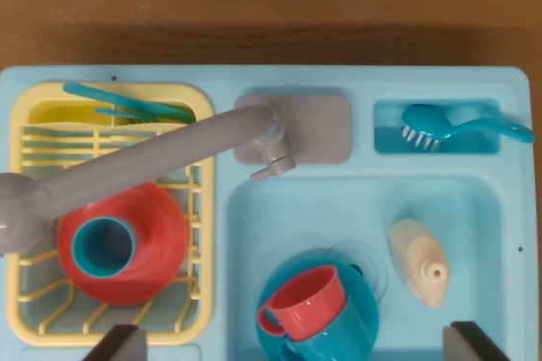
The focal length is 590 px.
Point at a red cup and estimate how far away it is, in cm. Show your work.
Pixel: (304, 304)
Opposite edges: (282, 328), (337, 273)
Span in the image = √((337 − 282)² + (328 − 273)²) = 78 px
Actual span ≈ 5.6 cm
Distance from the camera = focal length × actual span / span in the image = 590 × 5.6 / 78 = 42.4 cm
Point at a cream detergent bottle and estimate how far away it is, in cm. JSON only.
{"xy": [419, 260], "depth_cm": 40.2}
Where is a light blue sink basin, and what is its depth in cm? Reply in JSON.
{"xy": [468, 205], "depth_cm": 49.3}
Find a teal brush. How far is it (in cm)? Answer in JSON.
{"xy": [458, 127], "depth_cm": 44.0}
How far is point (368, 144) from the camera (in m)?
0.432
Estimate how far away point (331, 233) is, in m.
0.492
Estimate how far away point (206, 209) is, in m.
0.420
